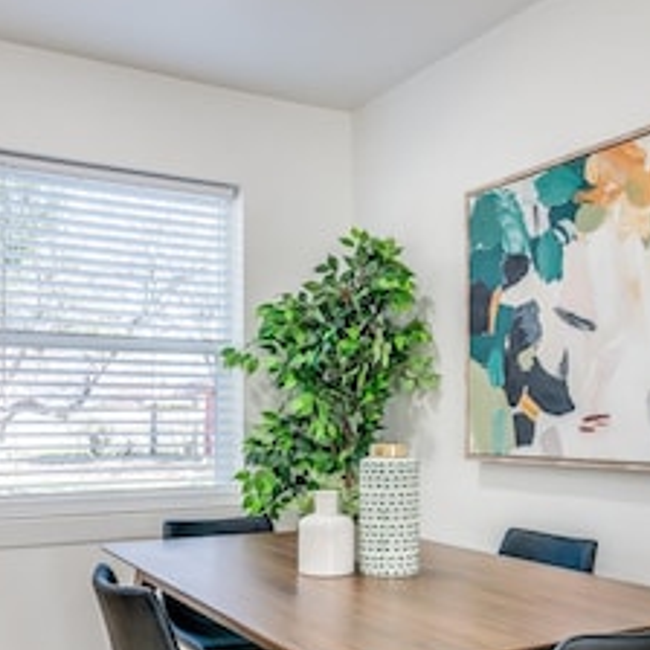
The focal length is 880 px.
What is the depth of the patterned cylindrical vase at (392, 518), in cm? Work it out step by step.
Edges: (388, 443), (388, 578)
True span ~ 31.4 cm
Span in the image = 578 - 443 = 135 px
Depth = focal length * true span / span in the image = 880 * 31.4 / 135 = 204.7 cm
